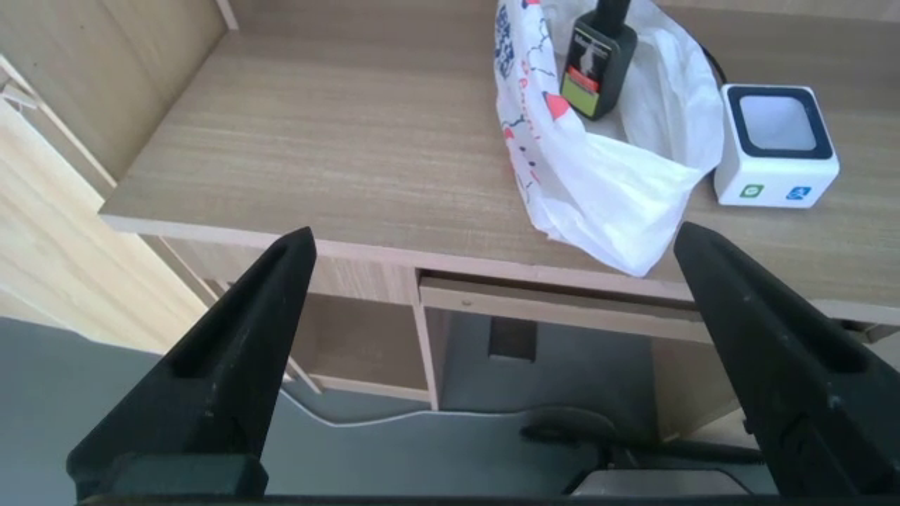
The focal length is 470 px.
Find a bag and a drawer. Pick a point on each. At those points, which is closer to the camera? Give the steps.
Bag: pixel (605, 187), depth ~ 35.7 cm
Drawer: pixel (373, 281), depth ~ 52.8 cm
Depths: 35.7 < 52.8
Closer to the camera: bag
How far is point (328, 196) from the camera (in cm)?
46.9
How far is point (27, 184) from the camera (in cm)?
51.2
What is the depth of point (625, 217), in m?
0.361
